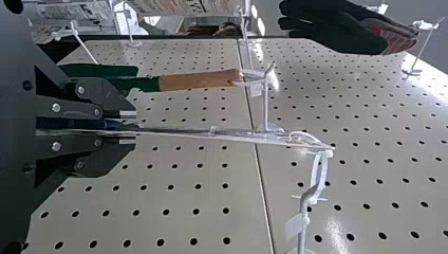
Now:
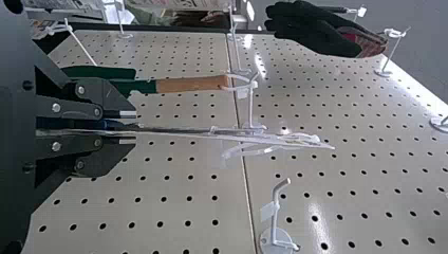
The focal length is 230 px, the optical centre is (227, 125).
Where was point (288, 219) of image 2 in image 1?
[317, 238]
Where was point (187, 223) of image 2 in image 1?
[193, 242]
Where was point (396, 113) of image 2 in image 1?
[436, 113]
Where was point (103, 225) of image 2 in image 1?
[93, 243]
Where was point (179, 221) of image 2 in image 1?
[183, 240]
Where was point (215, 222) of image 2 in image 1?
[226, 241]
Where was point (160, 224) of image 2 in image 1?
[160, 243]
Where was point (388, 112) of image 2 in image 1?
[425, 112]
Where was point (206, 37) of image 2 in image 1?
[217, 43]
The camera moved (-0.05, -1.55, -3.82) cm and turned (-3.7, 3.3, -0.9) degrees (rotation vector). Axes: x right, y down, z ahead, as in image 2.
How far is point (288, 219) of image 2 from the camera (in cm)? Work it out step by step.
Same point in image 1: (317, 238)
Lens distortion: small
Without the rotation = (317, 238) rotated by (3.7, -3.3, 0.9) degrees = (298, 219)
Disparity in x = 298 - 288 = 10 px
Pixels from centre = 298 - 227 = 71 px
Depth = (focal length × move right - pixels from centre × move ahead) / disparity = (230 × (-0.05) - 71 × (-3.82)) / 10 = (-11.5 - (-271.22)) / 10 = 259.72 / 10 = 26.0 cm
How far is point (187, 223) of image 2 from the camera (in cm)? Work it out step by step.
Same point in image 1: (193, 242)
Lens distortion: small
Without the rotation = (193, 242) rotated by (3.7, -3.3, 0.9) degrees = (179, 224)
Disparity in x = 179 - 187 = -8 px, too small to triangulate
Depth by eye ≈ 24.6 cm
